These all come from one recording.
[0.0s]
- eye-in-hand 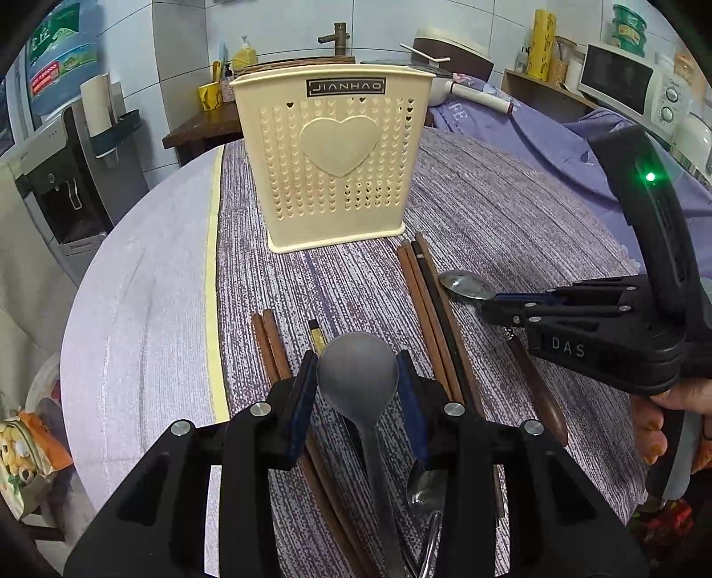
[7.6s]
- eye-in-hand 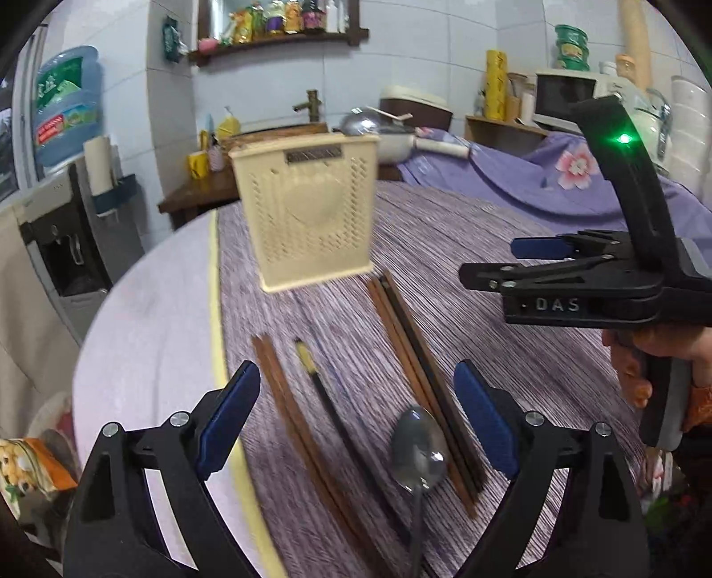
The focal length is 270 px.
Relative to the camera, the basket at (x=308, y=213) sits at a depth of 25.7 cm.
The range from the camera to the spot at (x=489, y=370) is 20.3 cm.
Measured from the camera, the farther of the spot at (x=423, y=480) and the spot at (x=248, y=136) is the spot at (x=248, y=136).
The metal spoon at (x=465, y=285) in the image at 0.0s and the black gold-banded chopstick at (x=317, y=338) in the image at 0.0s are 12.5 cm apart.
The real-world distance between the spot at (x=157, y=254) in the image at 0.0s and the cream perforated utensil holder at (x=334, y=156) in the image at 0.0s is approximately 21.9 cm.
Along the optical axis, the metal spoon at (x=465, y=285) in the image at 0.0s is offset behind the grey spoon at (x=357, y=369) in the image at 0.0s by 10.1 cm.
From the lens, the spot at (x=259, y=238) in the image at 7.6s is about 25.7 cm away.
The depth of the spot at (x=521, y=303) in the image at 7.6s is 11.5 cm.
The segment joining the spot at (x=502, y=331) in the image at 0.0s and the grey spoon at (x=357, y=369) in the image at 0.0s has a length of 14.2 cm.
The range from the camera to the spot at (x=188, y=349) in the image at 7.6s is 22.6 cm.
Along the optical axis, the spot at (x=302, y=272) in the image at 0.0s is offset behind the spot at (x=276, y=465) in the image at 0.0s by 16.5 cm.
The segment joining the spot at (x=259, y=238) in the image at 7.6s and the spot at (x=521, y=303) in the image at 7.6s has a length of 23.3 cm.
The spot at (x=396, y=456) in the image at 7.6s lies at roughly 14.3 cm from the camera.
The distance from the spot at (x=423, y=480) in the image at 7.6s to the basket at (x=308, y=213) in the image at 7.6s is 24.2 cm.
